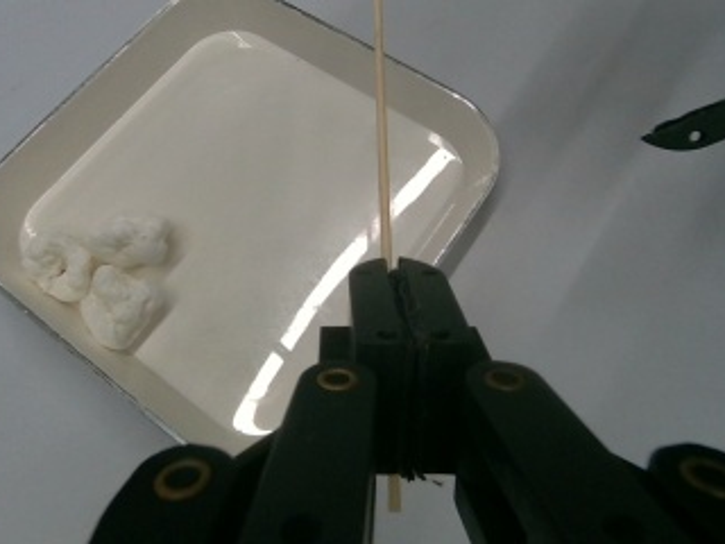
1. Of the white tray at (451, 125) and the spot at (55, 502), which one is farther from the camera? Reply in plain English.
The white tray at (451, 125) lies farther out.
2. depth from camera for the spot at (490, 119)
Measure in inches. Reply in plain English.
Maybe 8 in.
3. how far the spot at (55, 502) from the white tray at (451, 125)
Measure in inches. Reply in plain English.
Close to 7 in.
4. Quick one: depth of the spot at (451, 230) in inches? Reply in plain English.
It's 7 in away.
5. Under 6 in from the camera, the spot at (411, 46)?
No
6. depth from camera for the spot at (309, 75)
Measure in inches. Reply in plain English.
About 8 in.
